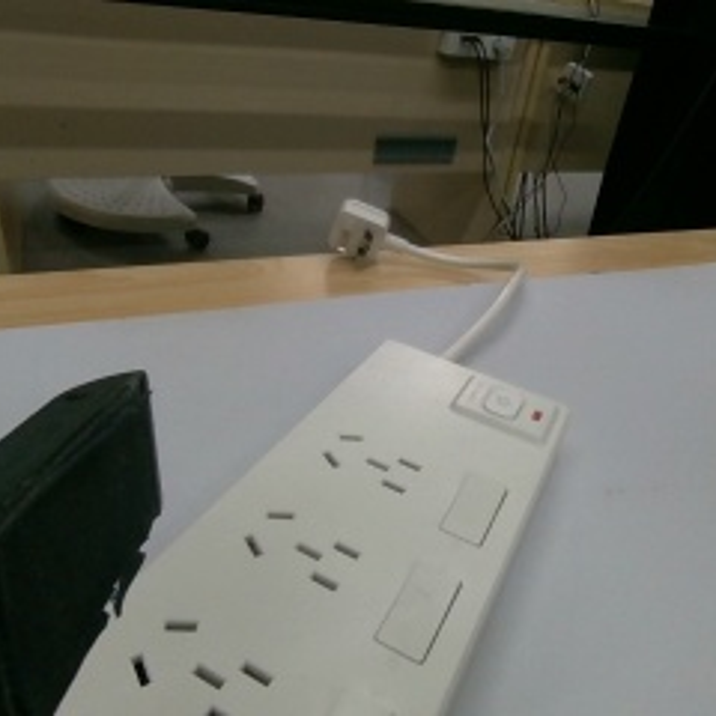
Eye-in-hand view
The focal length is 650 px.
Please state where the plug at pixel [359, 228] is relative to the camera as three numbers (x, y, z) in cm, using axes x right, y down, z forward.
(-1.1, -8.8, 43.6)
In the camera's frame, with x right, y down, z forward, what is the (x, y, z) position of the power strip in cm?
(-1.8, 6.6, 17.1)
